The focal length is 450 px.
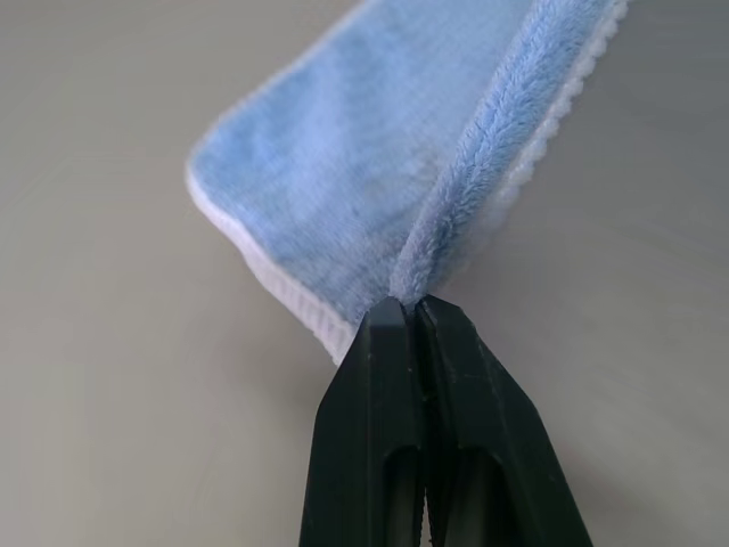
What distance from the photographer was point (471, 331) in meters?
0.08

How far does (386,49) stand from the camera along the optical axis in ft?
0.56

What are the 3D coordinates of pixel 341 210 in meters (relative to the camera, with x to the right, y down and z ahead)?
(-0.007, -0.019, 0.132)

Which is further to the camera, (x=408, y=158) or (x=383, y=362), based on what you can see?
(x=408, y=158)

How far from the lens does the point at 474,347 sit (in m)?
0.07

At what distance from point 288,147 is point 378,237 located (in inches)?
2.19

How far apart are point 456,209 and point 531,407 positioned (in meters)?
0.06

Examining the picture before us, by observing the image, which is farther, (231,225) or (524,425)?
(231,225)

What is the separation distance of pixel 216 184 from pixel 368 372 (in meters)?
0.11

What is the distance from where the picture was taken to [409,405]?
62 millimetres

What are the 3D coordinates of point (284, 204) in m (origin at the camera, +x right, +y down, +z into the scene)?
(-0.025, -0.022, 0.139)

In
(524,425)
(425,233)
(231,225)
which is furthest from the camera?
(231,225)

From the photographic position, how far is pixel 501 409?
0.206 ft

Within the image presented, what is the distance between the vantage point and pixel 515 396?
66 millimetres

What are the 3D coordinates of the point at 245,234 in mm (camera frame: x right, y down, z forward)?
(-36, -13, 136)

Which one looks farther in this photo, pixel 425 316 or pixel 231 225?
pixel 231 225

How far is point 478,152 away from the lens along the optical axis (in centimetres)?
11.1

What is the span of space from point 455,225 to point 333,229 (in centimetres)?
3.7

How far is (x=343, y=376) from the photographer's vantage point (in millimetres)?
69

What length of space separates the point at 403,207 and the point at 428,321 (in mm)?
52

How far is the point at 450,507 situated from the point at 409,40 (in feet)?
0.54

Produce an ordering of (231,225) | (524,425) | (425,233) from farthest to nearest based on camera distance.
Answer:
(231,225)
(425,233)
(524,425)

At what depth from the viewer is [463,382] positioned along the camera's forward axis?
66mm
